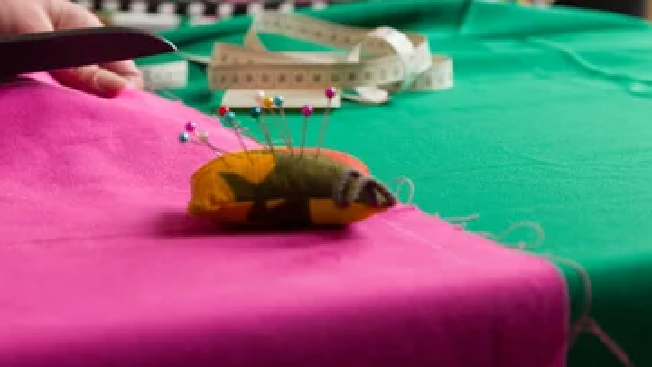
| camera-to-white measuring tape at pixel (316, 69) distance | 1.059 metres |
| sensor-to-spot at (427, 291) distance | 0.697 metres |
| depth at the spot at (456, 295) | 0.699 metres |
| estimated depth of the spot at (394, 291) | 0.694 metres |
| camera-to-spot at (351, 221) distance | 0.754 metres |
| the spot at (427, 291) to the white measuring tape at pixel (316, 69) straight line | 0.370 metres |
